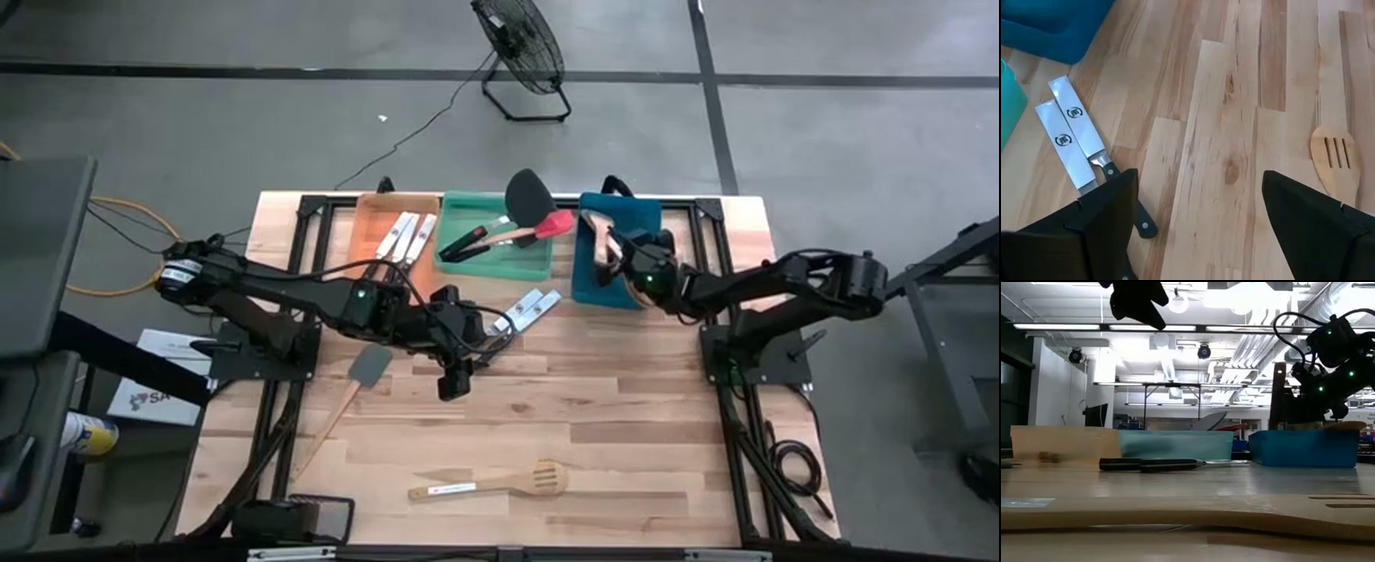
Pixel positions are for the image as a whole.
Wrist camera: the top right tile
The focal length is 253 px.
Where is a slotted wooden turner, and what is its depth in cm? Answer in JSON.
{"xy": [1333, 159], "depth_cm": 32.7}
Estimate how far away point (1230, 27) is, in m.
0.399
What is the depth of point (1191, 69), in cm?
36.7
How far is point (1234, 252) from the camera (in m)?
0.284
